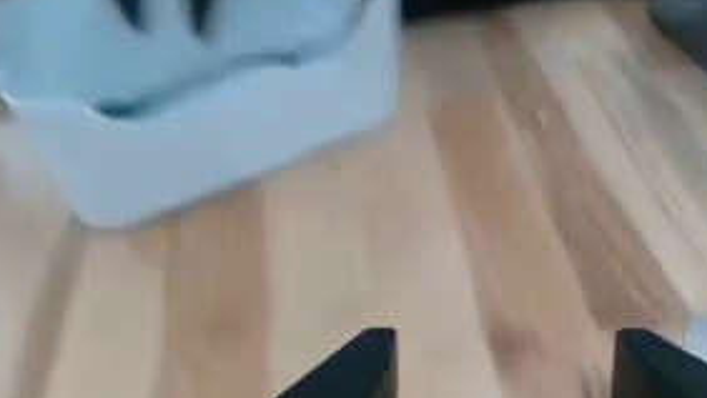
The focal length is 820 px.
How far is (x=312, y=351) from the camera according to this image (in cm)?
33.3

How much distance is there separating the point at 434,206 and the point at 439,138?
57 mm

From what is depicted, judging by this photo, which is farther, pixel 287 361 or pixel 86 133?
pixel 86 133

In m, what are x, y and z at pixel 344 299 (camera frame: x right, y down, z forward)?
(-0.003, 0.044, 0.354)

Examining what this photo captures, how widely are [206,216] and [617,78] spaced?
0.24m

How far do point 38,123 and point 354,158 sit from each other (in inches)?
6.01

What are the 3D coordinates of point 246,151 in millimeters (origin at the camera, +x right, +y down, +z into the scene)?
(-54, -24, 432)

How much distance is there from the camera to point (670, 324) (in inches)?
12.24

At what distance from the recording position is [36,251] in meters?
0.42

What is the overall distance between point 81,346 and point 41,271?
0.205ft

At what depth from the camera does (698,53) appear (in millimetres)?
453

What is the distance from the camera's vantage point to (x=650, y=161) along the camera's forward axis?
0.40 meters

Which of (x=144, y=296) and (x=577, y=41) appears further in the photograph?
(x=577, y=41)

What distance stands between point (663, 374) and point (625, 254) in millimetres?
275

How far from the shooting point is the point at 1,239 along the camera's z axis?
430 millimetres

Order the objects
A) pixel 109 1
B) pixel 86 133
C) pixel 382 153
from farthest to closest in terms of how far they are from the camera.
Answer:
1. pixel 109 1
2. pixel 382 153
3. pixel 86 133

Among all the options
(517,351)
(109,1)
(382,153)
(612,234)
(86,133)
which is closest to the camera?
(517,351)

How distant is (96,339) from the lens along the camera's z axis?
1.181 feet

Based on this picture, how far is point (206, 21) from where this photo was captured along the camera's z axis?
0.42 meters

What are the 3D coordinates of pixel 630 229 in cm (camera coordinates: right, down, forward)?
(12.6, 1.4, 35.8)

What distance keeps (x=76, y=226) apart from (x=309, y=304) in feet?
0.48

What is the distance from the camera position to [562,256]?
352 mm

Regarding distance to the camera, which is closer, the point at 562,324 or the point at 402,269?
the point at 562,324
